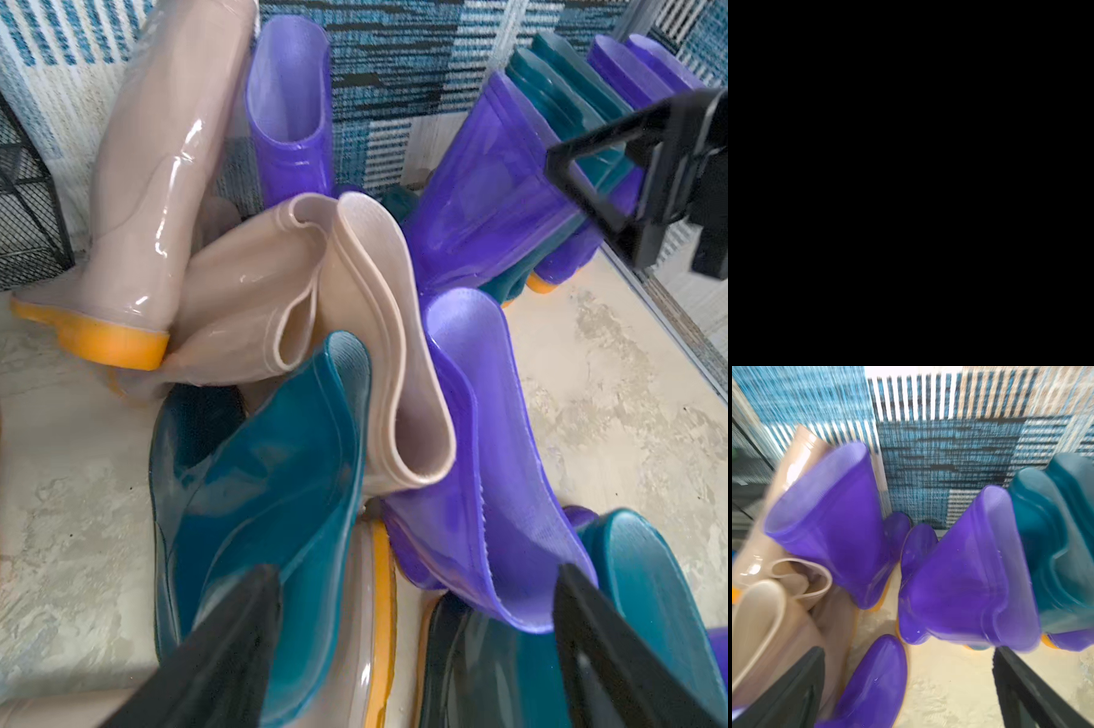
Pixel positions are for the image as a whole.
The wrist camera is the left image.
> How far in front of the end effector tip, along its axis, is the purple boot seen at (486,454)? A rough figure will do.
~10 cm
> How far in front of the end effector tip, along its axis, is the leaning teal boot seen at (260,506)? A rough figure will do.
~12 cm
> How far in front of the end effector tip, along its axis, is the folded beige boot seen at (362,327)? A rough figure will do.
~16 cm
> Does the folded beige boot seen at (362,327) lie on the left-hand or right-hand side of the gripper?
left
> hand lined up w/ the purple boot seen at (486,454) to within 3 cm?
no
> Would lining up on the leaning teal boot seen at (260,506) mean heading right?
no
